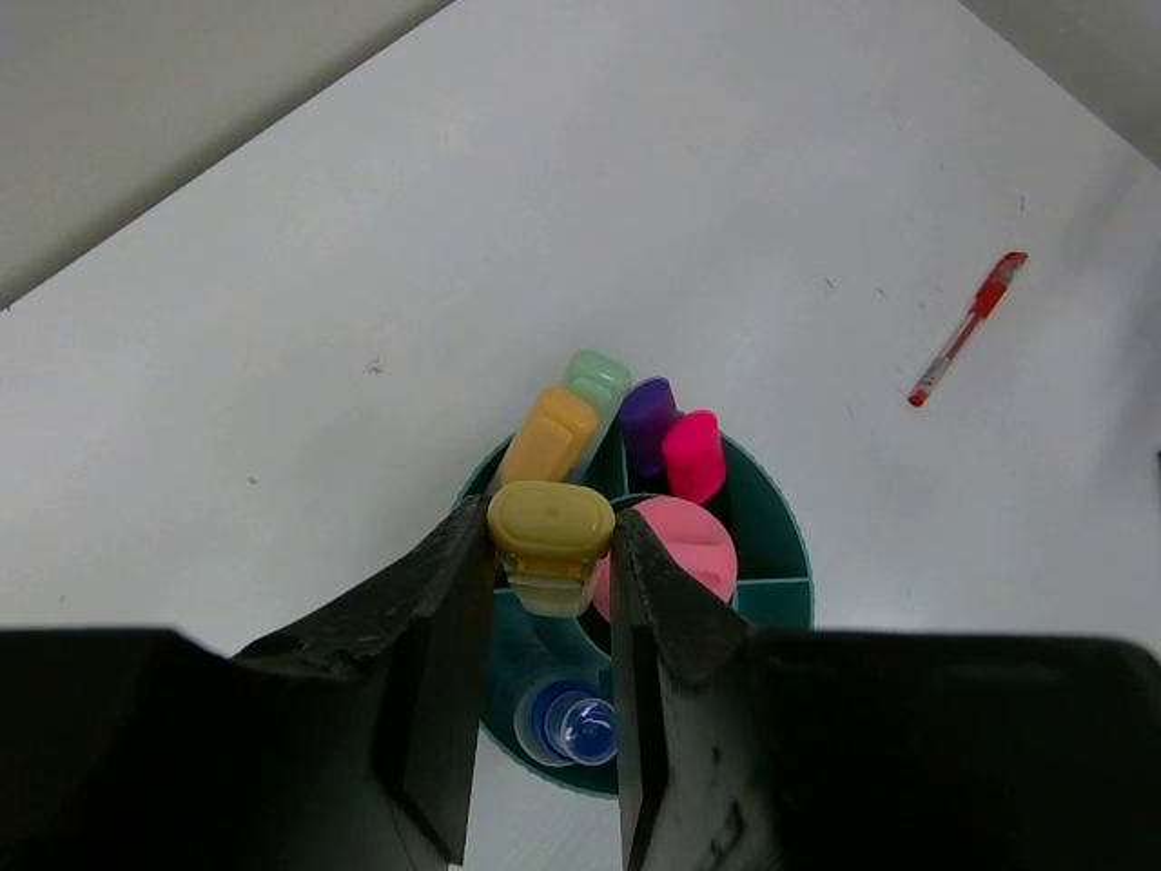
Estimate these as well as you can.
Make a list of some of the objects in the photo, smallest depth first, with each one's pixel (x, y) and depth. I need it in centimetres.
1. pink round lid: [697, 541], 21.5 cm
2. clear blue bottle: [559, 719], 22.2 cm
3. light green highlighter: [601, 380], 25.2 cm
4. pink round lid: [695, 463], 26.8 cm
5. purple marker: [650, 409], 27.2 cm
6. green round organizer: [775, 581], 28.6 cm
7. red pen: [991, 291], 46.1 cm

